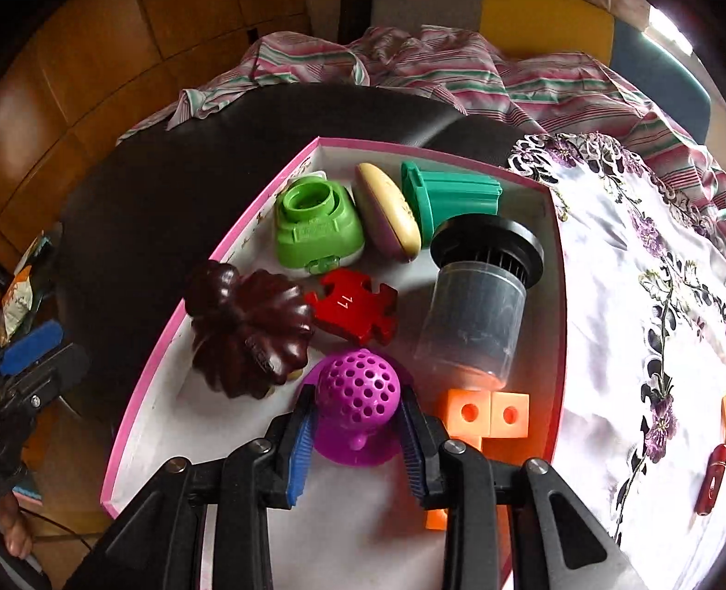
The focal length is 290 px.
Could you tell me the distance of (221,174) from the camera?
10.22 inches

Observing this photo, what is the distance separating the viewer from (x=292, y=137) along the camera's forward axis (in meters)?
0.284

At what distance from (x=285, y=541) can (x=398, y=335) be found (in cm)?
12.0

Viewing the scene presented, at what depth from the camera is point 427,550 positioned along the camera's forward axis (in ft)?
0.283

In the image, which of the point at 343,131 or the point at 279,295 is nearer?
the point at 279,295

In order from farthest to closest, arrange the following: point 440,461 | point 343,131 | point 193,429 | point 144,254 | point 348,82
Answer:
point 348,82
point 343,131
point 144,254
point 193,429
point 440,461

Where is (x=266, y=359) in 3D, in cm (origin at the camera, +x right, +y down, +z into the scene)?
(-3.8, 2.5, 10.5)

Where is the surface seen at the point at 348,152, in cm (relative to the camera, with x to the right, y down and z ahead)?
(-1.0, -11.3, 20.4)

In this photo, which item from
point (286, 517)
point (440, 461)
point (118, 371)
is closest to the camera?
point (440, 461)

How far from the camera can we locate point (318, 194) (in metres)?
0.151

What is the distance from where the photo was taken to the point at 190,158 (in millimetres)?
300

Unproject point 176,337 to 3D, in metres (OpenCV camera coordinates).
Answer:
(-0.101, 0.021, 0.129)

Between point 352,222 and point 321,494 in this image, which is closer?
point 321,494

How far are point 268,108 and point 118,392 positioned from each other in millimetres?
420

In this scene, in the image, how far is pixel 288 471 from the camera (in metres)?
0.065

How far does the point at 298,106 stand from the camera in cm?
34.3

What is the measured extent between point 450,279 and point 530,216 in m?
0.116

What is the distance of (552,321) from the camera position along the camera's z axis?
121mm

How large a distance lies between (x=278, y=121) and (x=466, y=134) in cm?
23.8

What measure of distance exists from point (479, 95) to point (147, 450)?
62.0 cm

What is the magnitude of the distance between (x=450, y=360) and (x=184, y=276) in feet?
0.639

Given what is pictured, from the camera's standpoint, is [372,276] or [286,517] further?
[372,276]

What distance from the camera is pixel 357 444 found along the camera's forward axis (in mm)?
98
